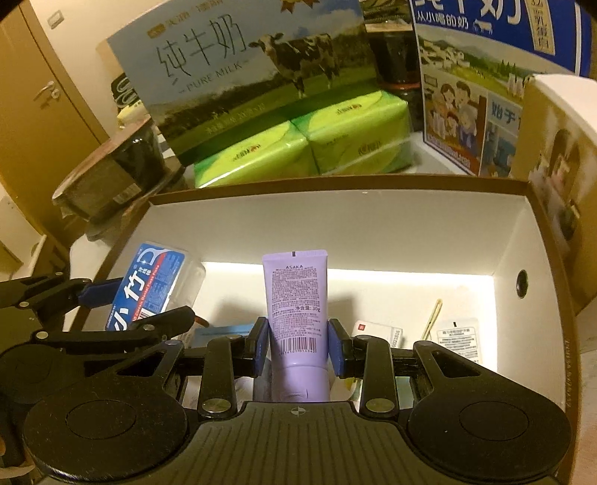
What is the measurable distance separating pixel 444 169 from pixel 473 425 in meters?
0.358

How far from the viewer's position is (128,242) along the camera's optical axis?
0.239 meters

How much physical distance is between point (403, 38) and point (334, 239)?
0.291 metres

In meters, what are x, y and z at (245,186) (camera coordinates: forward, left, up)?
(0.213, 0.042, 0.057)

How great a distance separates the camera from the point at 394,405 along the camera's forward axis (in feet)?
0.189

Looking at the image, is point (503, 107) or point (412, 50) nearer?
point (503, 107)

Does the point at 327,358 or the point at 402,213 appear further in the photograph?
the point at 402,213

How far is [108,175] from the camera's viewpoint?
0.979 feet

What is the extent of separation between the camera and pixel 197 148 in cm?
30.3

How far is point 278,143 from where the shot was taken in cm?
28.4

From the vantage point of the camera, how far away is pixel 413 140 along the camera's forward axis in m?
0.368

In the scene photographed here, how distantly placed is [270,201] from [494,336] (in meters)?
0.221

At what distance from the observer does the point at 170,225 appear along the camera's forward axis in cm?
27.7

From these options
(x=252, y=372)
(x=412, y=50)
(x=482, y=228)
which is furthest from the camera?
(x=412, y=50)

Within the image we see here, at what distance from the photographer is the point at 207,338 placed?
0.737 feet

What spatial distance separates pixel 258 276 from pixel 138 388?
24.4 cm

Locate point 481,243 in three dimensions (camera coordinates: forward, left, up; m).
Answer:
(0.187, -0.144, 0.011)

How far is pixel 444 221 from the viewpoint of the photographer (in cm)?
18.3

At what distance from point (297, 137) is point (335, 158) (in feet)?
0.160

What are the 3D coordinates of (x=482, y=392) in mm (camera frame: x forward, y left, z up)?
(54, -47, -35)

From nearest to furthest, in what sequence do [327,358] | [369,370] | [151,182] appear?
[369,370], [327,358], [151,182]

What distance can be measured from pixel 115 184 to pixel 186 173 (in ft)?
0.350

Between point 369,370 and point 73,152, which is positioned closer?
point 369,370
